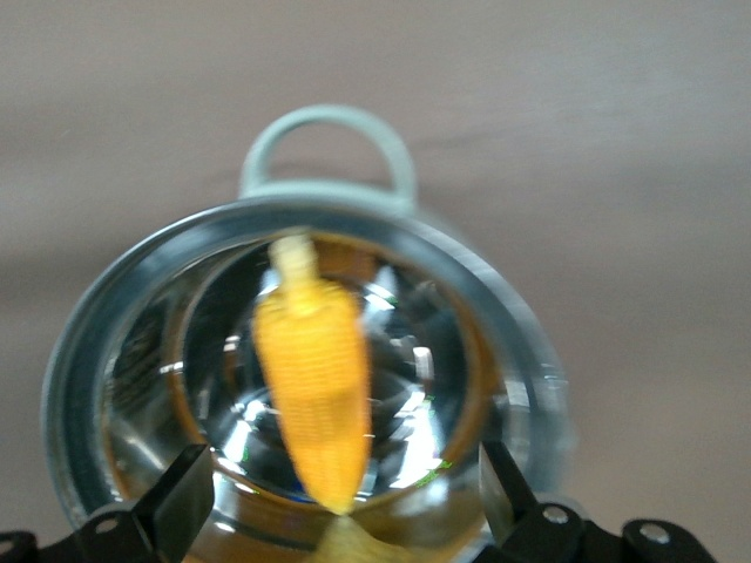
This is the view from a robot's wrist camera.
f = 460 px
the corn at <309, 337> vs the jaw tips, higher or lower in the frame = higher
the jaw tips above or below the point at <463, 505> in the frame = above
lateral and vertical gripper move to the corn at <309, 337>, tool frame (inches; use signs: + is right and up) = [-0.9, 0.9]
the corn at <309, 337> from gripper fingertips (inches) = 3.1
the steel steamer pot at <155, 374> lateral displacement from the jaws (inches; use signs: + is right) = -4.6
